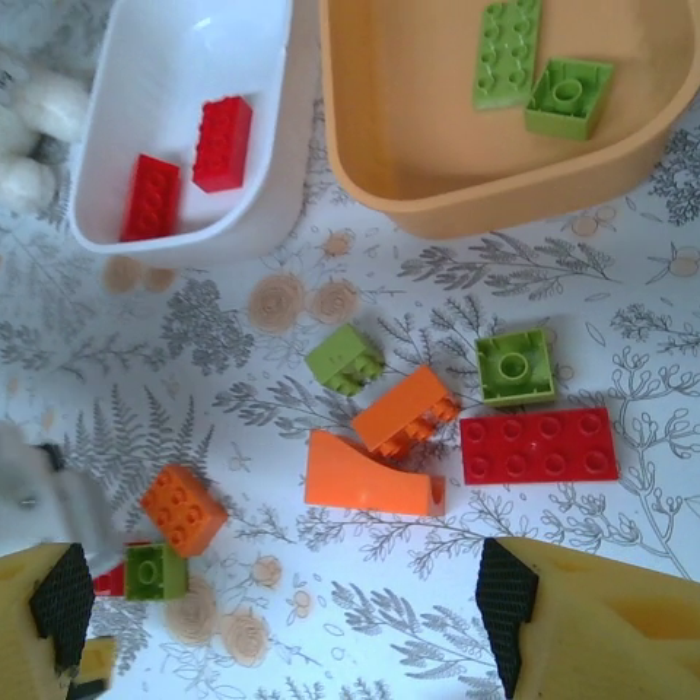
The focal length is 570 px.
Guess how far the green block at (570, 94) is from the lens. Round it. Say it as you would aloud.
eleven inches
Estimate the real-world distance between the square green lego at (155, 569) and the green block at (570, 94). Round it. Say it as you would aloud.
fourteen inches
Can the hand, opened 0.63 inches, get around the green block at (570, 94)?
nope
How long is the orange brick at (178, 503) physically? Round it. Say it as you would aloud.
two inches
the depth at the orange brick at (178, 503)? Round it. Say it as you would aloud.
thirteen inches
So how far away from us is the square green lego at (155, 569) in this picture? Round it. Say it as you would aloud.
thirteen inches
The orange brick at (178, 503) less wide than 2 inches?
yep
